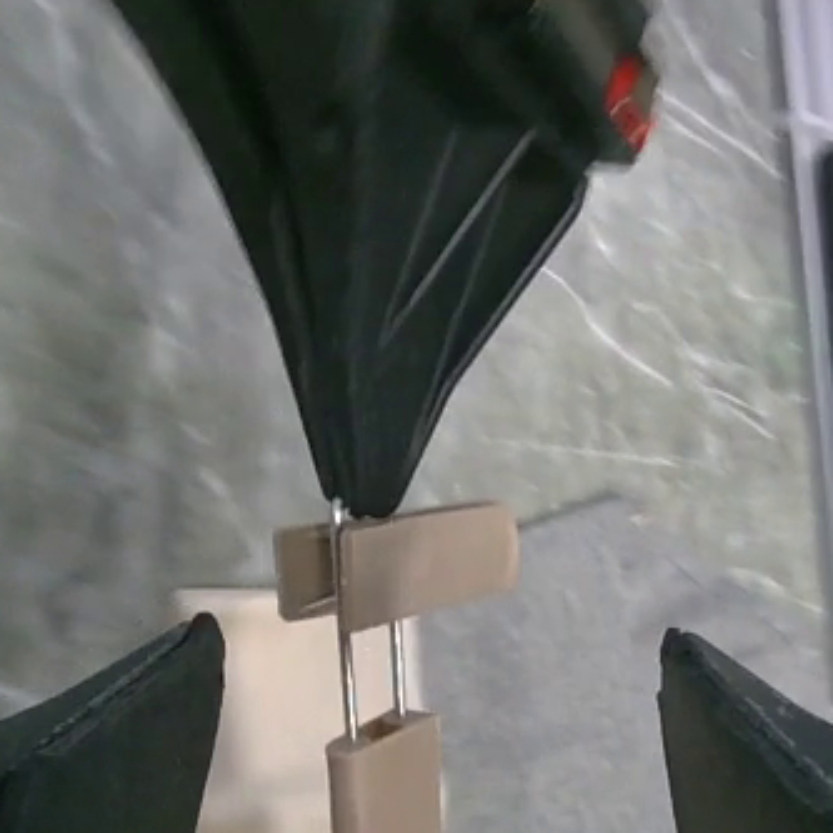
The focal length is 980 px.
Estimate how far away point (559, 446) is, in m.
0.369
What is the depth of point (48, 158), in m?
0.299
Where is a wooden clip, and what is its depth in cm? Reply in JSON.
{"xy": [419, 564], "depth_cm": 20.2}
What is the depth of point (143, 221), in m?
0.310
